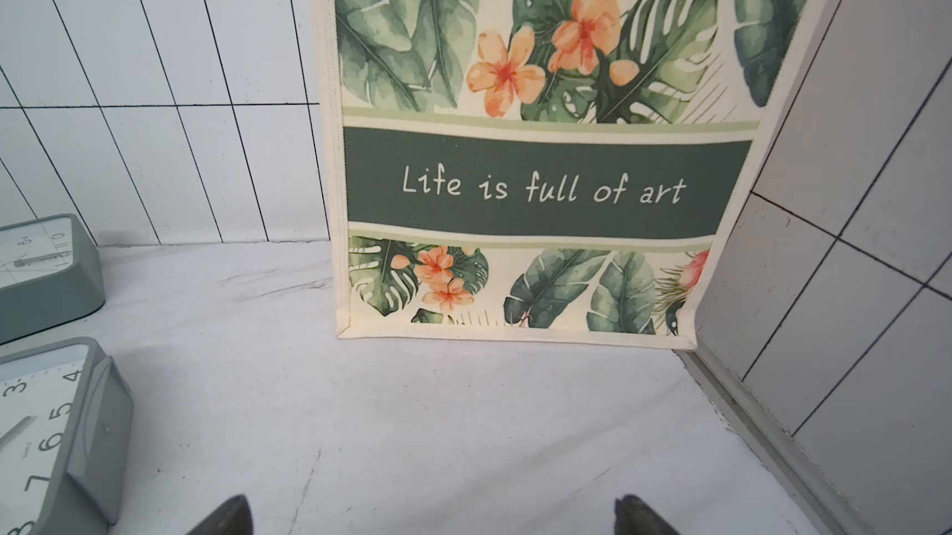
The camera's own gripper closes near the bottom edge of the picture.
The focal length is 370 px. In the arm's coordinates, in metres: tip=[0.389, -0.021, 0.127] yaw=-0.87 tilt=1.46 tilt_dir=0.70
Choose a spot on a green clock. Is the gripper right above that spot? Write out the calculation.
Green clock: pixel (21, 419)
Spot straight below the gripper: below the picture
Gap right in the picture ≈ -0.237 m
Gap up in the picture ≈ 0.090 m
Picture right, in the arm's axes = (cos(yaw), sin(yaw)) = (cos(-0.87), sin(-0.87)) = (0.645, -0.764)
Picture up, in the arm's axes = (-sin(yaw), cos(yaw)) = (0.764, 0.645)
Move = gap right × picture right + gap up × picture up = -0.237 × (0.645, -0.764) + 0.090 × (0.764, 0.645) = (-0.084, 0.239) m
Goal = tip + move = (0.389, -0.021) + (-0.084, 0.239) = (0.305, 0.218) m
Distance to move = √((-0.084)² + 0.239²) = 0.253 m
Lined up (within 0.02 m)? 0.253 ≥ 0.02, so no
